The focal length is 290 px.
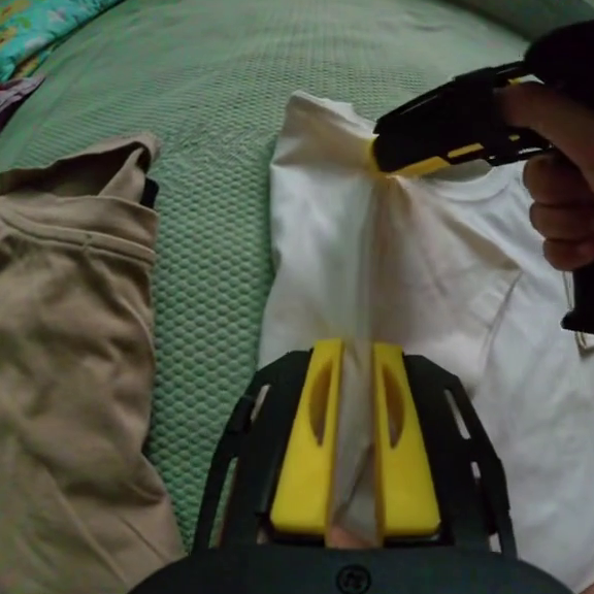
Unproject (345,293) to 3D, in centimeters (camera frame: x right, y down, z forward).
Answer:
(3.6, -0.3, 21.5)

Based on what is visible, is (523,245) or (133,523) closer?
(133,523)

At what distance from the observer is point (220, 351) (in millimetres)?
204

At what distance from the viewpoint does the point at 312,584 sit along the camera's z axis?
3.6cm

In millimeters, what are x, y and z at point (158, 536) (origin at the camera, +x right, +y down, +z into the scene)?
(-94, 134, 128)

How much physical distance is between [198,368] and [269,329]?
0.203 ft

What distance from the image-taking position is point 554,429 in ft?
0.652

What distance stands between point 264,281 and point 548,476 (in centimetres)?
33.8

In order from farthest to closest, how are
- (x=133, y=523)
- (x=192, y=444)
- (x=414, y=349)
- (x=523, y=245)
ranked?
1. (x=523, y=245)
2. (x=414, y=349)
3. (x=192, y=444)
4. (x=133, y=523)

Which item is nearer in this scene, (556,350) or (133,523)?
(133,523)

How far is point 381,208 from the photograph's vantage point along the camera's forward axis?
0.244m

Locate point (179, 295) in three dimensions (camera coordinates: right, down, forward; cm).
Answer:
(-8.8, -0.4, 21.5)

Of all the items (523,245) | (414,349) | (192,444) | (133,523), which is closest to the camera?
(133,523)

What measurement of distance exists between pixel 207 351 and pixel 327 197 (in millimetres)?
152

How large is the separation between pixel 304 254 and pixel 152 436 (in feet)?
0.559

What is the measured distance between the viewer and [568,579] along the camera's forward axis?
0.128 m

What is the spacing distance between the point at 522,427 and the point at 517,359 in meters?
0.068

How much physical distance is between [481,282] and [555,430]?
0.182 meters

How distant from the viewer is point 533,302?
24.2 cm

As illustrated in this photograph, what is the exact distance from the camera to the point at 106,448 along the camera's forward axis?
13.3 centimetres

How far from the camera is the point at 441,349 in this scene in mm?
214

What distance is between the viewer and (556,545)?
0.150 m

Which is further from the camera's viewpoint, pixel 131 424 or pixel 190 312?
pixel 190 312
